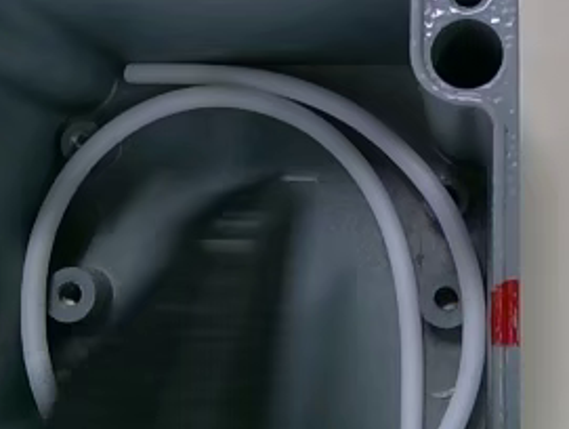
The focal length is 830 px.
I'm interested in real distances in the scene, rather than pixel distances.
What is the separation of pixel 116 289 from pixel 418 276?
0.130 feet

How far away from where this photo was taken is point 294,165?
0.366 feet

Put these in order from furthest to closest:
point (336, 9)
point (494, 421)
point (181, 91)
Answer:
point (181, 91), point (336, 9), point (494, 421)

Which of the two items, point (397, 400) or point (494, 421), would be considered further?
point (397, 400)

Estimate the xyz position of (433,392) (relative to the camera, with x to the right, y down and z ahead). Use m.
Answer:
(0.019, 0.022, 0.103)

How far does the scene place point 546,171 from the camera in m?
0.116

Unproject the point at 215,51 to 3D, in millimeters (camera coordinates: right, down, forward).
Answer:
(-9, -21, 109)

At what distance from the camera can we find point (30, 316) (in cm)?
11.1

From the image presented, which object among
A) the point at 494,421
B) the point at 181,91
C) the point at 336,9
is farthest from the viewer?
the point at 181,91

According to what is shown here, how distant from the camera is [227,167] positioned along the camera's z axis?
0.114m

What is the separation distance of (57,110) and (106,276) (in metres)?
0.023

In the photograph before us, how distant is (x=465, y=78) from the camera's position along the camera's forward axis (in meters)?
0.086

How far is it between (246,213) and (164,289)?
0.63 inches

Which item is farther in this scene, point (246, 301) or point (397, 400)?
point (397, 400)

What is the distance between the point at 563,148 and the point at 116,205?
0.207ft

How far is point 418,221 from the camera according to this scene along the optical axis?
10.5cm

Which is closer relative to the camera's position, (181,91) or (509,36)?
(509,36)

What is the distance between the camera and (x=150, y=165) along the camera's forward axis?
0.117 meters

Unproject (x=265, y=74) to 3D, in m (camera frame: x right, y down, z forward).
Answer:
(-0.002, -0.019, 0.110)

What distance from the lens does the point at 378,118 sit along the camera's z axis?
0.353ft

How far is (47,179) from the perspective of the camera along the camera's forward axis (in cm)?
11.6
